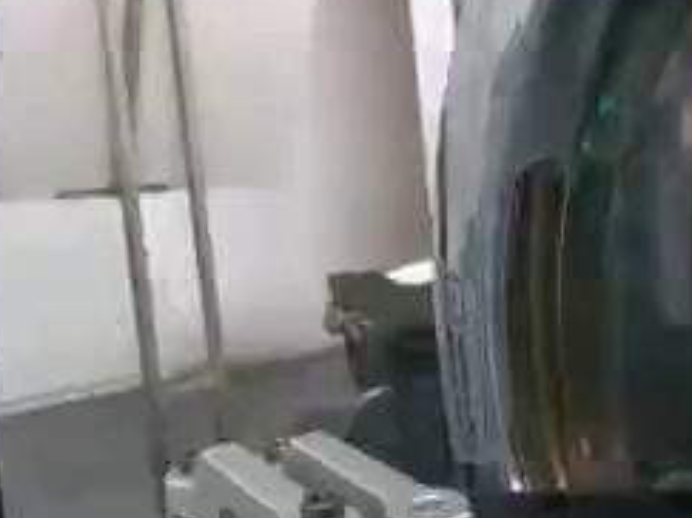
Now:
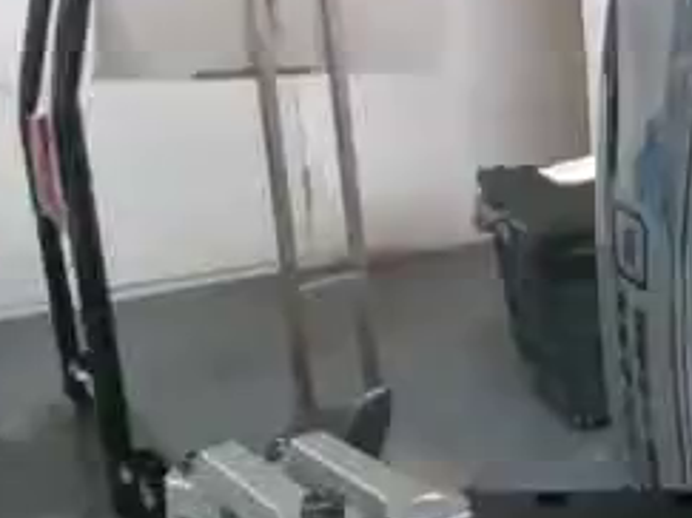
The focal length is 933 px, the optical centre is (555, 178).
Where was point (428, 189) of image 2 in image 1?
[282, 299]
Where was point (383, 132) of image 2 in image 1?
[230, 245]
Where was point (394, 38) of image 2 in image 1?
[249, 156]
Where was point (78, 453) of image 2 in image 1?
out of view
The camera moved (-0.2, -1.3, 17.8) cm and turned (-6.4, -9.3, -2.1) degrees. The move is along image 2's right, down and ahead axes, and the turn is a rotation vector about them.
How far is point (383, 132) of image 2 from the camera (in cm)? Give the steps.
Same point in image 1: (230, 245)
Lens distortion: small
With the camera's turn undone = (230, 245) rotated by (6.4, 9.3, 2.1) degrees = (392, 131)
Parallax in x = 392 - 383 = 9 px, too small to triangulate
Depth ~ 339.9 cm
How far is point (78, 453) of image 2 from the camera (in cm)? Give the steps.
Same point in image 1: out of view, so can't triangulate
Depth ~ 117.5 cm
